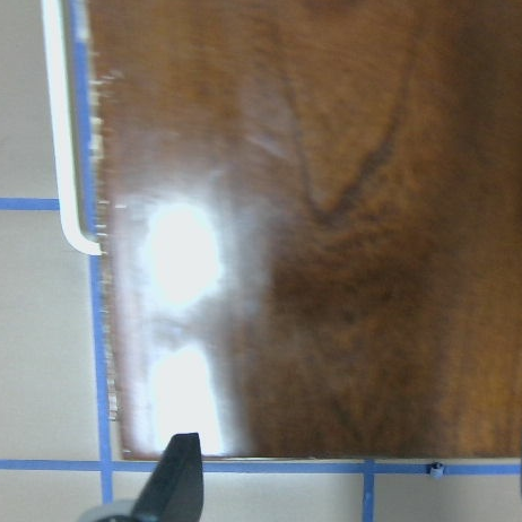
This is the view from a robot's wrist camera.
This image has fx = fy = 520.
My hand camera: how far up or down to the handle at (67, 148) from my aim? (in cm)
=> up 9.9
how far is the handle at (67, 148) off the gripper centerline, left or right? (in cm)
=> left 14.9
What's the approach distance from the fingertips to the handle at (67, 148)? (in cm) Number only.
=> 13.4
